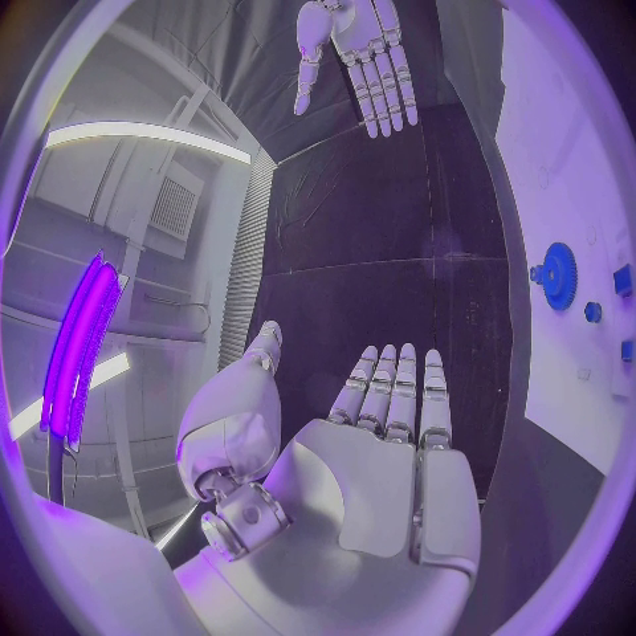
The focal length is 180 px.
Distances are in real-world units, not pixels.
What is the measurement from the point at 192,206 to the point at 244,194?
2.086 ft

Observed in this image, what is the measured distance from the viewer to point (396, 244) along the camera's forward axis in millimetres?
743

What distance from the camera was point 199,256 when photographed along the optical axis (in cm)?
165.6

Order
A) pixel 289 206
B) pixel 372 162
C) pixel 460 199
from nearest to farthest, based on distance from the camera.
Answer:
pixel 460 199
pixel 372 162
pixel 289 206

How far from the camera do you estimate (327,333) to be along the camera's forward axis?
0.859m

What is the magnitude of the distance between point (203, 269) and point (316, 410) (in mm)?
1700

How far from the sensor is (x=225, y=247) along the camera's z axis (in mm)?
1672

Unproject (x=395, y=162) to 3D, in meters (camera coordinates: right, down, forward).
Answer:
(0.398, -0.679, 0.788)

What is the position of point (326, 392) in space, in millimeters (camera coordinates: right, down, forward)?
(24, 274, 820)

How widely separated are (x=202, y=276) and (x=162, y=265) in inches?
17.77

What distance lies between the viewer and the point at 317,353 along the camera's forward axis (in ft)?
2.870

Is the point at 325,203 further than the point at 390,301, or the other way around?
the point at 325,203

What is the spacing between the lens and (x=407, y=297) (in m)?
0.695

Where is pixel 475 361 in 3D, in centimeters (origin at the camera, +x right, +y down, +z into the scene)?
(57.8, 12.5, 53.1)

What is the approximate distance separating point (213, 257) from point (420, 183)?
1897mm

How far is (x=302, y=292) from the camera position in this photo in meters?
0.976

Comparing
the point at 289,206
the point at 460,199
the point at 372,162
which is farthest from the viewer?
the point at 289,206

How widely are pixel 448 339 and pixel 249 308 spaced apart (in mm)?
1187

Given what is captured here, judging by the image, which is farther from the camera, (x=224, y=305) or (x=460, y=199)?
(x=224, y=305)

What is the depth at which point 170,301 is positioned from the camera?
1497 mm

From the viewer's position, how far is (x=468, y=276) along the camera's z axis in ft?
1.889

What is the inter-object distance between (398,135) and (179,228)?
2.082m

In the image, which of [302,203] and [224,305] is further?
[224,305]
